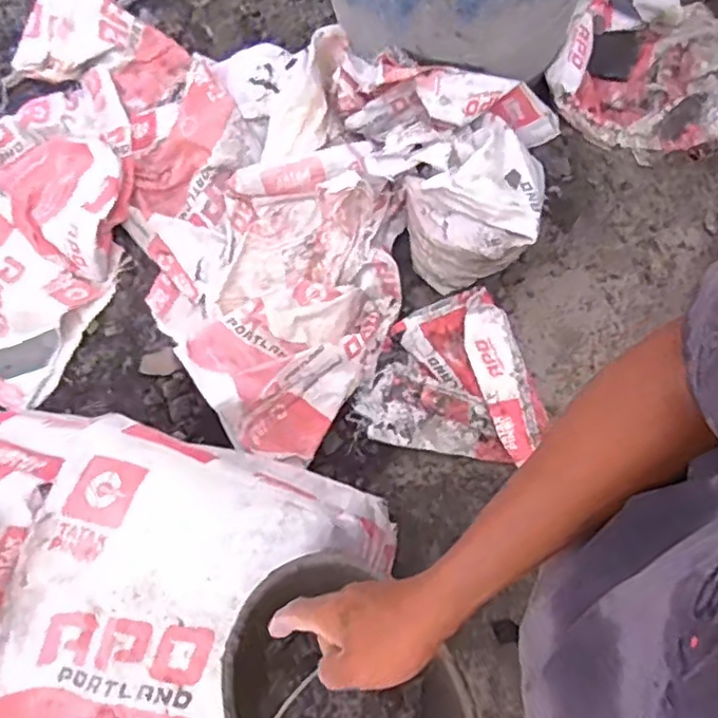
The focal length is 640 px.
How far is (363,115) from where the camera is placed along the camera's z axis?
126.5 cm

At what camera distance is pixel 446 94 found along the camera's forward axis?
1.123 meters

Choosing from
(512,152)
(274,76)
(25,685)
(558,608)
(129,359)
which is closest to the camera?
(558,608)

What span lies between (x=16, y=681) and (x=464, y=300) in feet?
3.011

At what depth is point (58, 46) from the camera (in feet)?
4.857

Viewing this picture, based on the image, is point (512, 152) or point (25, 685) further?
point (512, 152)

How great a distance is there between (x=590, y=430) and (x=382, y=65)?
940 mm

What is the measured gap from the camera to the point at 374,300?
4.375 ft

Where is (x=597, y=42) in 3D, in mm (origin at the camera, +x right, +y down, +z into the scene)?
(514, -683, 1273)

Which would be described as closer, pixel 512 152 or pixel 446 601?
pixel 446 601

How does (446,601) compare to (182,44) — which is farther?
(182,44)

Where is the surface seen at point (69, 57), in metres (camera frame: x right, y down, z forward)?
(-0.641, -0.681, 1.482)

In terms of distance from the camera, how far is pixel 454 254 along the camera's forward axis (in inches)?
47.59

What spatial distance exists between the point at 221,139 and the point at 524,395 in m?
0.809

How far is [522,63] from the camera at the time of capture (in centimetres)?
115.1

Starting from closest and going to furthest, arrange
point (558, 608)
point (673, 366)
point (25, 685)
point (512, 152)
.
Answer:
point (673, 366)
point (558, 608)
point (25, 685)
point (512, 152)

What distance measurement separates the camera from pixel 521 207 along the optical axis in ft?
3.671

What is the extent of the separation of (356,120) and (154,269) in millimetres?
534

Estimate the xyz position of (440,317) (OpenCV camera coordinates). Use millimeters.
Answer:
(175, -89, 1317)

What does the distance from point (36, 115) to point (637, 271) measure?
4.400 feet

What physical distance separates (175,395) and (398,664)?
3.468 feet

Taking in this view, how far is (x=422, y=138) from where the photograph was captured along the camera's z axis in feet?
3.657

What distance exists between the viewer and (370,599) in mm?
451
